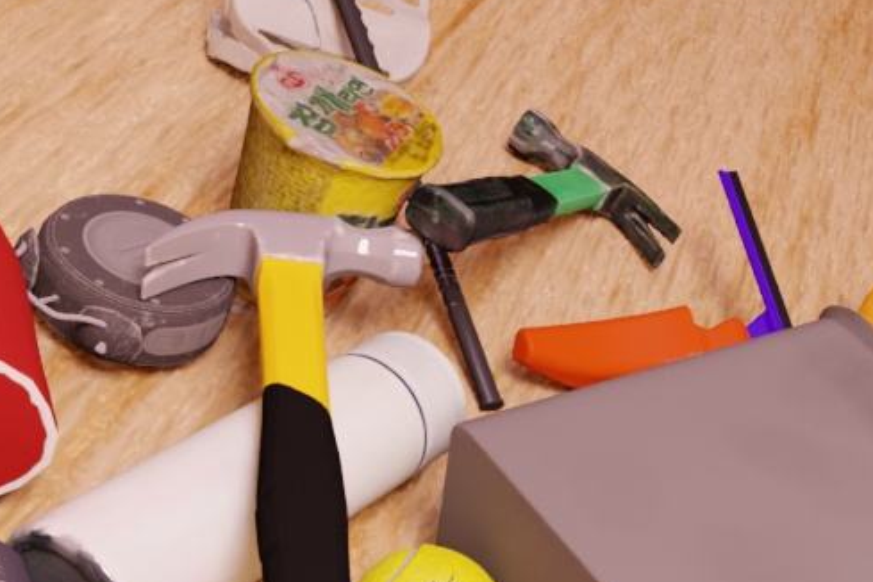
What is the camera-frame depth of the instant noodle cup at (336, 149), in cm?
82.2
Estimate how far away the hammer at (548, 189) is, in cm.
90.9
